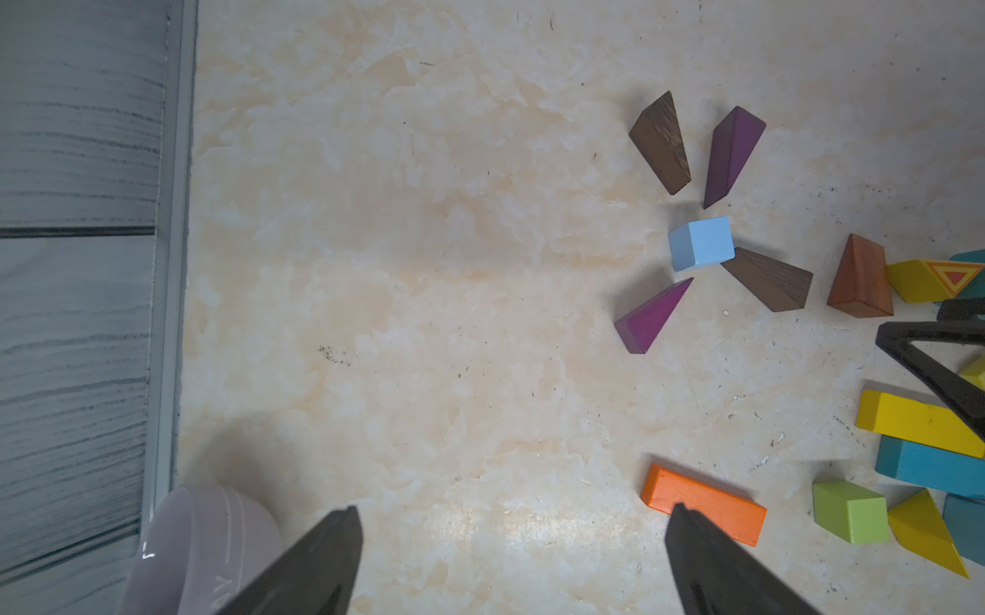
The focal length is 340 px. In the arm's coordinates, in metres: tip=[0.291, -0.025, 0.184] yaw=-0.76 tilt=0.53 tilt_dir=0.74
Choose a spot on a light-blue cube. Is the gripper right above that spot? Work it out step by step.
Light-blue cube: at (703, 246)
Going straight down, the gripper lands at: (495, 409)
Error right in the image: about 0.149 m
Error up in the image: about 0.112 m
Image right, in the arm's axes = (cos(yaw), sin(yaw)) = (cos(-0.76), sin(-0.76)) = (0.725, -0.689)
Image up, in the arm's axes = (-sin(yaw), cos(yaw)) = (0.689, 0.725)
Move = error right * image right + error up * image up = 0.149 * (0.725, -0.689) + 0.112 * (0.689, 0.725) = (0.185, -0.021) m
Goal = tip + move = (0.291, -0.025) + (0.185, -0.021) = (0.476, -0.046) m
Distance to move = sqrt(0.185^2 + (-0.021)^2) = 0.186 m
Lined up (within 0.02 m)? 0.186 >= 0.02, so no
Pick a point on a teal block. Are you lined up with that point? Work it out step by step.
Teal block: at (911, 462)
Going straight down, the gripper lands at: (495, 409)
Error right in the image: about 0.315 m
Error up in the image: about -0.037 m
Image right, in the arm's axes = (cos(yaw), sin(yaw)) = (cos(-0.76), sin(-0.76)) = (0.725, -0.689)
Image up, in the arm's axes = (-sin(yaw), cos(yaw)) = (0.689, 0.725)
Move = error right * image right + error up * image up = 0.315 * (0.725, -0.689) + (-0.037) * (0.689, 0.725) = (0.203, -0.244) m
Goal = tip + move = (0.291, -0.025) + (0.203, -0.244) = (0.494, -0.269) m
Distance to move = sqrt(0.203^2 + (-0.244)^2) = 0.317 m
Lined up (within 0.02 m)? 0.317 >= 0.02, so no
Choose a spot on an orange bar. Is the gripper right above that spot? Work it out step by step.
Orange bar: at (733, 513)
Going straight down, the gripper lands at: (495, 409)
Error right in the image: about 0.176 m
Error up in the image: about -0.071 m
Image right, in the arm's axes = (cos(yaw), sin(yaw)) = (cos(-0.76), sin(-0.76)) = (0.725, -0.689)
Image up, in the arm's axes = (-sin(yaw), cos(yaw)) = (0.689, 0.725)
Move = error right * image right + error up * image up = 0.176 * (0.725, -0.689) + (-0.071) * (0.689, 0.725) = (0.079, -0.173) m
Goal = tip + move = (0.291, -0.025) + (0.079, -0.173) = (0.370, -0.198) m
Distance to move = sqrt(0.079^2 + (-0.173)^2) = 0.190 m
Lined up (within 0.02 m)? 0.190 >= 0.02, so no
